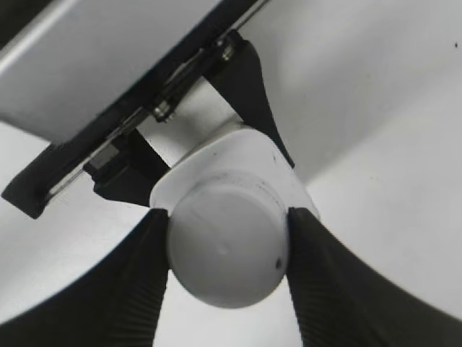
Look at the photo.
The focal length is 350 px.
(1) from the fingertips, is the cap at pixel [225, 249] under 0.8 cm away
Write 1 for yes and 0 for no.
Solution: 0
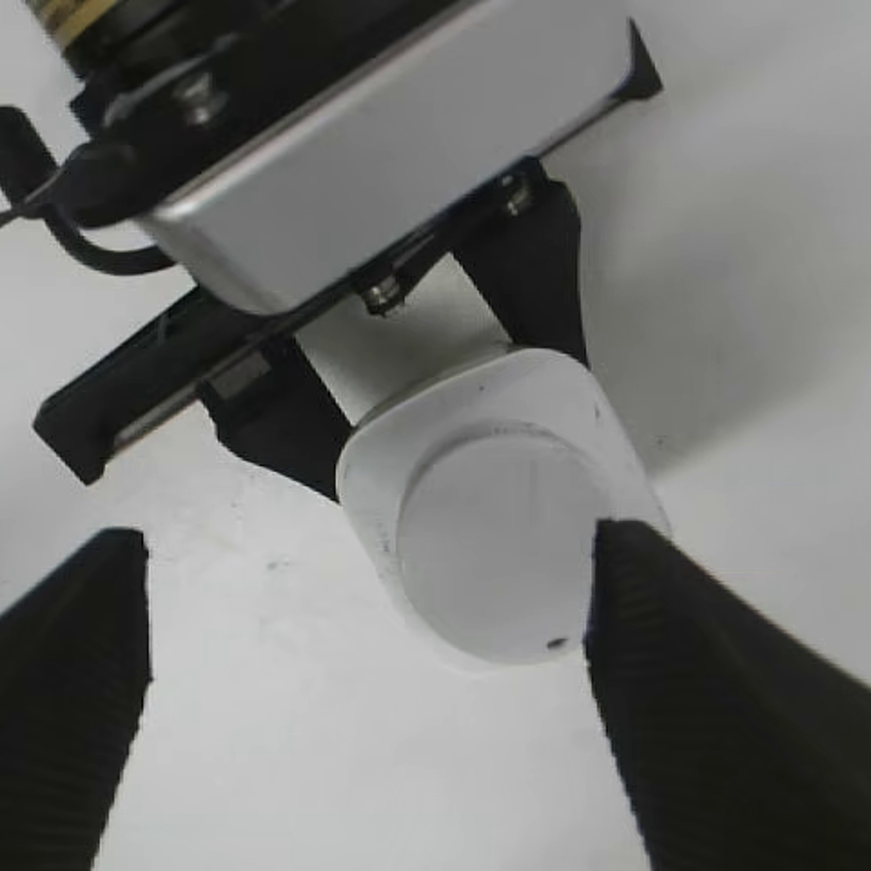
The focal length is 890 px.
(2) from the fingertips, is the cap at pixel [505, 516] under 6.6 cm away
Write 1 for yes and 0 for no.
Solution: 1
